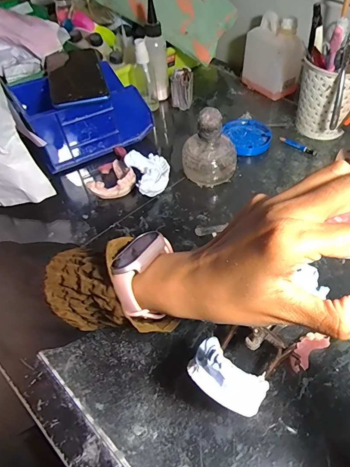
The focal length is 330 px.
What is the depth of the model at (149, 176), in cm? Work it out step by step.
Endpoints: (151, 153), (151, 197)
Real size ≈ 6.1 cm
Size in pixels = 197 - 153 = 44 px
Distance from the camera = focal length * real size / size in pixels = 330 * 6.1 / 44 = 45.7 cm
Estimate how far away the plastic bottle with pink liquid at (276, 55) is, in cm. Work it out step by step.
Endpoints: (272, 11), (273, 100)
Real size ≈ 16.2 cm
Size in pixels = sqrt((273 - 272)^2 + (100 - 11)^2) = 89 px
Distance from the camera = focal length * real size / size in pixels = 330 * 16.2 / 89 = 60.1 cm
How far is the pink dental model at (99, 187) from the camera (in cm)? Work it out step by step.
Endpoints: (96, 196), (131, 168)
Real size ≈ 6.3 cm
Size in pixels = sqrt((131 - 96)^2 + (196 - 168)^2) = 45 px
Distance from the camera = focal length * real size / size in pixels = 330 * 6.3 / 45 = 46.2 cm
